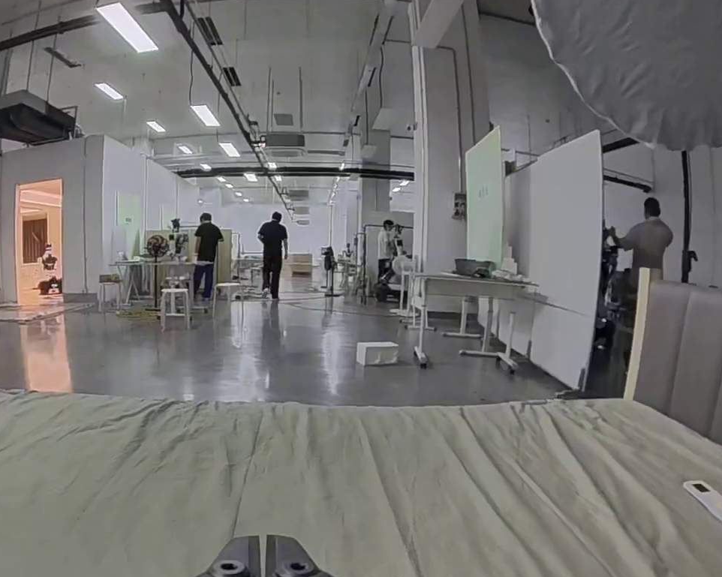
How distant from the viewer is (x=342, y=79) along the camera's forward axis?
7.386m

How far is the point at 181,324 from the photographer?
471.6 cm

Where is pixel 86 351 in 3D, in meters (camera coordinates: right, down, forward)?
(-2.514, 0.532, 3.349)

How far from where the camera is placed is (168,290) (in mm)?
4514

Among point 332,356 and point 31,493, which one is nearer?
point 31,493

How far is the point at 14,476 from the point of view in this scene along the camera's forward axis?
1.525 ft

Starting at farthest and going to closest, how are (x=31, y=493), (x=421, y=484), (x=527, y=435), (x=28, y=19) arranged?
(x=28, y=19) → (x=527, y=435) → (x=421, y=484) → (x=31, y=493)

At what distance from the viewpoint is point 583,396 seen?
2.705 meters

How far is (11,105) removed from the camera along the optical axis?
451.3 centimetres

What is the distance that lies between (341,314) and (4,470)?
5.280 metres

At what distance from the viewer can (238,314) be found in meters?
5.552

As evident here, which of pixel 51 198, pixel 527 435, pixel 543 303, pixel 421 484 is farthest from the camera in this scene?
pixel 51 198

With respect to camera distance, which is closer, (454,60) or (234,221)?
(454,60)

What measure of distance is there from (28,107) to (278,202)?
4.436 metres

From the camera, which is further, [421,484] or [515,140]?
[515,140]

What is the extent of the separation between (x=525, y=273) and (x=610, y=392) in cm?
127.0

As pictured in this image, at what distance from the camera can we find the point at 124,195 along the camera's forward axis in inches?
261.59

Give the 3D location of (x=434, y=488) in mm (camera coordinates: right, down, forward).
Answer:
(125, 304, 616)

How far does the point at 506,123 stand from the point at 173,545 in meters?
7.642

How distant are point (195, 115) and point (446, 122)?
4.550 metres

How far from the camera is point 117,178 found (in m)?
6.428

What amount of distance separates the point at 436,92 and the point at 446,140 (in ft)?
2.467

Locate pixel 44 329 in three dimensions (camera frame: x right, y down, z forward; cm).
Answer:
(-374.3, 39.1, 412.4)
